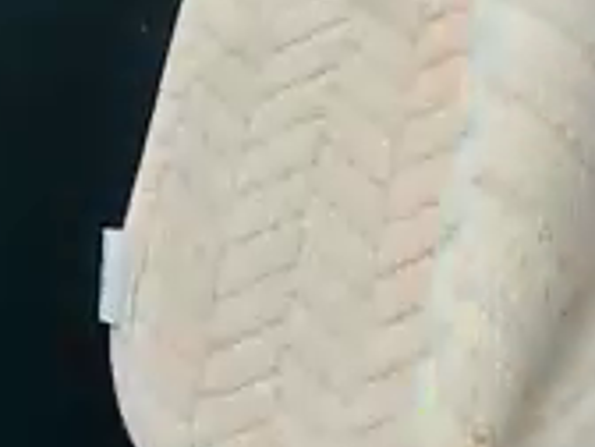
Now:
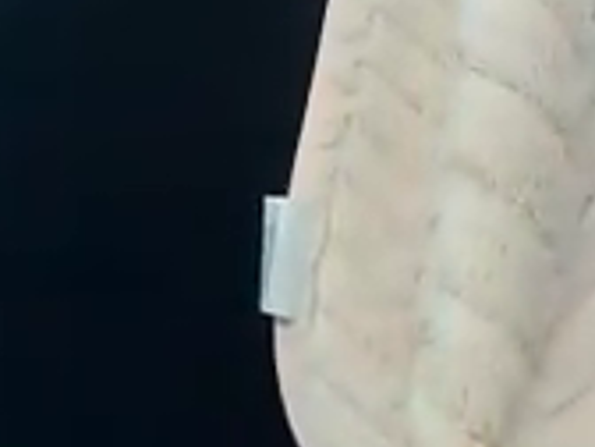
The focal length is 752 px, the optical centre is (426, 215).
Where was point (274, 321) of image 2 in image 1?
[110, 325]
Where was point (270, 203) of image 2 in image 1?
[108, 233]
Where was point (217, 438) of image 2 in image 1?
[72, 416]
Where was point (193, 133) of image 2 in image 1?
[60, 177]
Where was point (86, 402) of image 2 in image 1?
out of view
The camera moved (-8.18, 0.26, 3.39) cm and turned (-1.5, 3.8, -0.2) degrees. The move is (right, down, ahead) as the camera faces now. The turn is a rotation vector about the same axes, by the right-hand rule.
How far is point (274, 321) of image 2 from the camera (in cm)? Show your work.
Match in image 1: (110, 325)
Lens distortion: too large to triangulate
Estimated depth: about 19.6 cm
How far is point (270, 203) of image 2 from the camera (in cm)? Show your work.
Match in image 1: (108, 233)
Lens distortion: too large to triangulate
Estimated depth: about 19.8 cm
